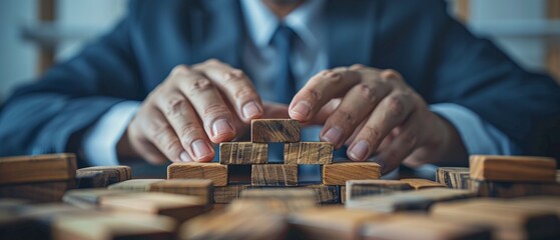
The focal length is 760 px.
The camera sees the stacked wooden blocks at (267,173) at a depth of 0.48 m.
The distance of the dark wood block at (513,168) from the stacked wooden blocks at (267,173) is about 0.15 m.
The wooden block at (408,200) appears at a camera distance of 0.40 m.
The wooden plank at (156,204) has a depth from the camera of 0.39 m.
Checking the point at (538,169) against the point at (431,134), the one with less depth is the point at (538,169).
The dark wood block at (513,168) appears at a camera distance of 0.44 m.
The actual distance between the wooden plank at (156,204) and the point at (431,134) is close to 0.35 m.
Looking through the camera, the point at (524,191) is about 0.45 m away.
